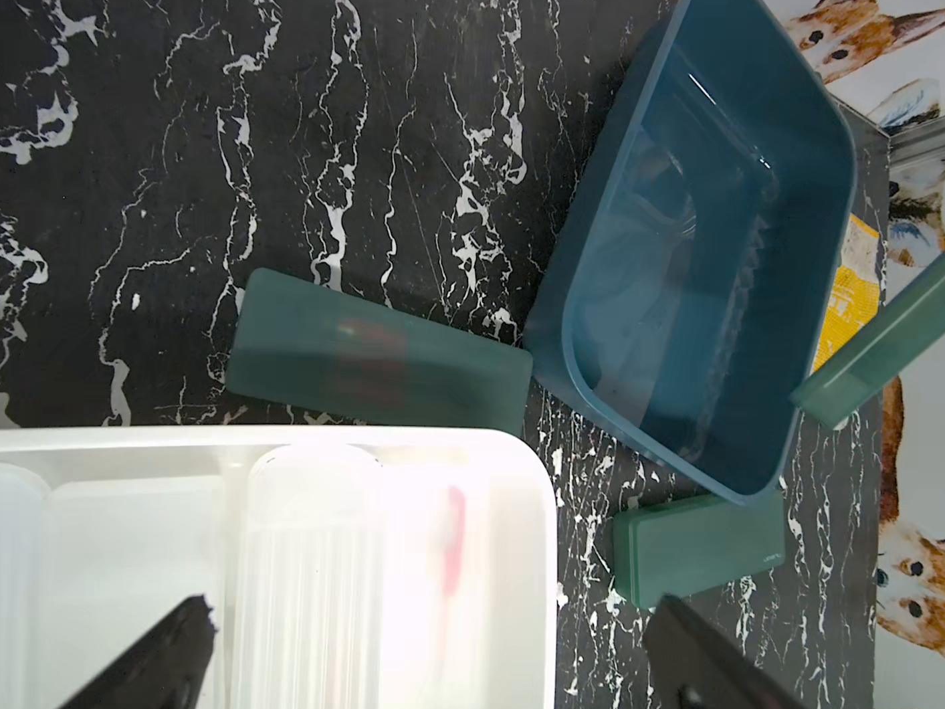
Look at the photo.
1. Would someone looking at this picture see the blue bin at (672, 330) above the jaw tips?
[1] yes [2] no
1
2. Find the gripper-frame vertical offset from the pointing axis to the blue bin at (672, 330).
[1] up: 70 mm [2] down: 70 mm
2
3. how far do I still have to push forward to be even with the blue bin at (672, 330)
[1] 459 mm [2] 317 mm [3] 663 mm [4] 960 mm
2
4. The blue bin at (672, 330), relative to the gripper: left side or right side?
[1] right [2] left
1
